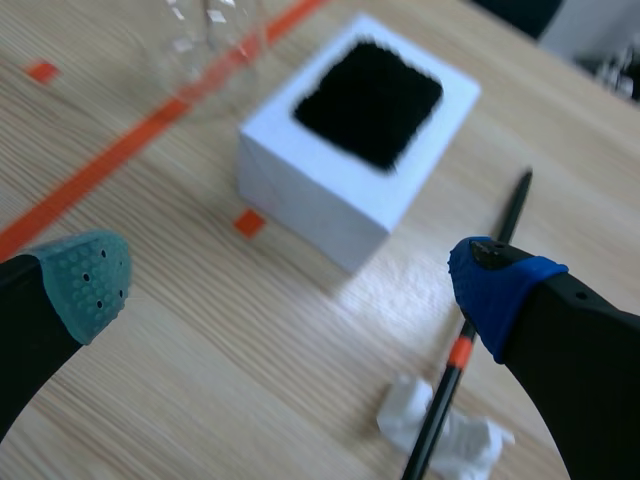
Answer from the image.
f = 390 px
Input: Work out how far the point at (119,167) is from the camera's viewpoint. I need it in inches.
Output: Approx. 11.7 in
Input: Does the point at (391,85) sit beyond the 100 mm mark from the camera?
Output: Yep
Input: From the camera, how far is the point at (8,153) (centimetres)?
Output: Approx. 28.4 cm
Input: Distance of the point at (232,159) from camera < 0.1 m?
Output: Nope
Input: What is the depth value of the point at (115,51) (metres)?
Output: Approx. 0.338 m
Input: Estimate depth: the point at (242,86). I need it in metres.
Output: Approx. 0.345 m
